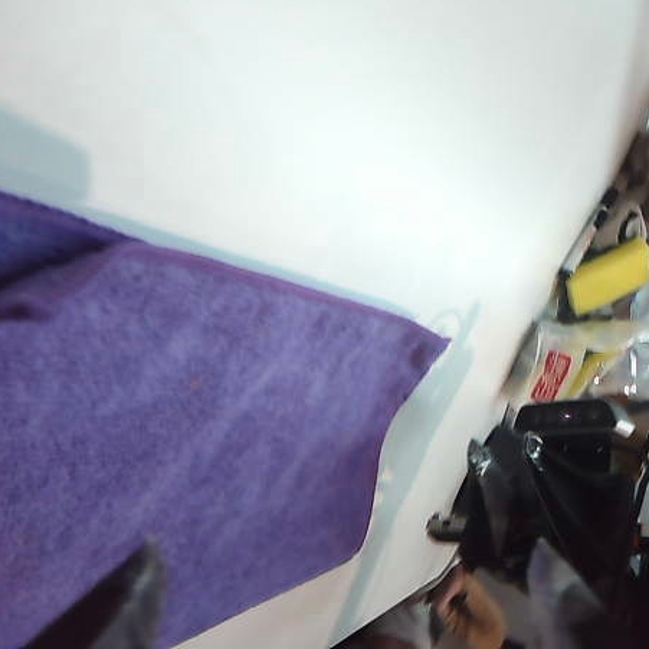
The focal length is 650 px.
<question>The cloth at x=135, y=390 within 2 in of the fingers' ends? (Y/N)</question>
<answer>N</answer>
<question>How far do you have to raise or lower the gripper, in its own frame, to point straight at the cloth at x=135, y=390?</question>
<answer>0.9 in down</answer>
